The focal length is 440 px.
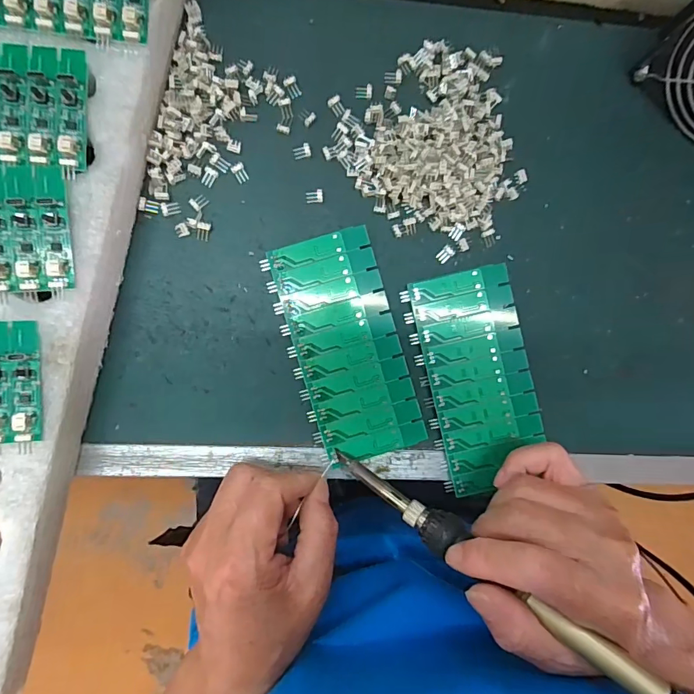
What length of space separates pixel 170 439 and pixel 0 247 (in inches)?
5.37

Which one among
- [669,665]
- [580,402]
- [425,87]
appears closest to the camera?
[669,665]

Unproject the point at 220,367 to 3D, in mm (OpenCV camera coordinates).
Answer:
(-79, 13, 274)

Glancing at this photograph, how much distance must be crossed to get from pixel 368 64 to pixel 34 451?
0.977ft

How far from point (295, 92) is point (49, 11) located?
0.130m

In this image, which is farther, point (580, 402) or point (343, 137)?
point (580, 402)

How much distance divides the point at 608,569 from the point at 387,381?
14.3 centimetres

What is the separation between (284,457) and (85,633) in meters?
1.324

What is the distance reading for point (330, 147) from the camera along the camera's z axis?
27.5 centimetres

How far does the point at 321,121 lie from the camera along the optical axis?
0.902 ft

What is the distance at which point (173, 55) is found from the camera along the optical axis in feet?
0.857

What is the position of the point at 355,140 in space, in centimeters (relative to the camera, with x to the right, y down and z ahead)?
(0.5, -13.0, 27.6)

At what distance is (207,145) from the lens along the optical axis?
267 mm

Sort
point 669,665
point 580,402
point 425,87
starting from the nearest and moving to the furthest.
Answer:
1. point 669,665
2. point 425,87
3. point 580,402

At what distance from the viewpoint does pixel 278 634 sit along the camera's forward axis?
221mm

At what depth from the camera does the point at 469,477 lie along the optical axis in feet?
0.922

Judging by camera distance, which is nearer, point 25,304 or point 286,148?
point 25,304

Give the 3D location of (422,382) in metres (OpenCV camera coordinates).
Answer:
(0.050, 0.023, 0.286)

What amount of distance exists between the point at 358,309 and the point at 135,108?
165 millimetres

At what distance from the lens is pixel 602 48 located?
293mm

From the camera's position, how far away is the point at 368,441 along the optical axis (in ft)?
0.898

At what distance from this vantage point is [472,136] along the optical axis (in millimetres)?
277

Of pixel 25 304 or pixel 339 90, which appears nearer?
pixel 25 304
